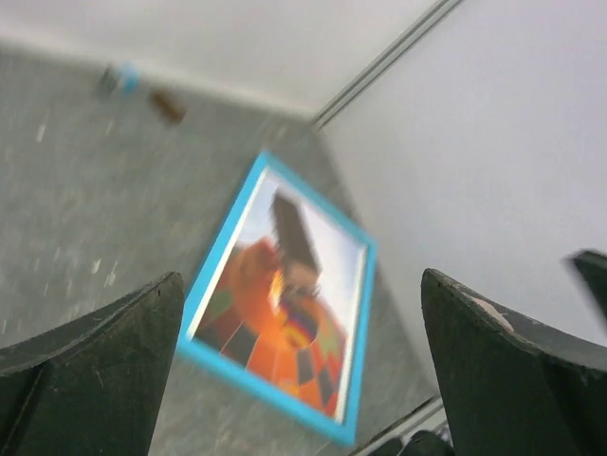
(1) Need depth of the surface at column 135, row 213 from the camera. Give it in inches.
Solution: approximately 23.3in
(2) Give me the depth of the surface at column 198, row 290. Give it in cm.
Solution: approximately 59.5cm
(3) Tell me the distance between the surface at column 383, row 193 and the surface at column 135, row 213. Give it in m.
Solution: approximately 0.578m
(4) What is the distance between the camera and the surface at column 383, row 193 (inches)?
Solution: approximately 38.2in
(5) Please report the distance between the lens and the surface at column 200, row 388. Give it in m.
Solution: approximately 0.535m
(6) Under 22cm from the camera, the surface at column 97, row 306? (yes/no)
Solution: no
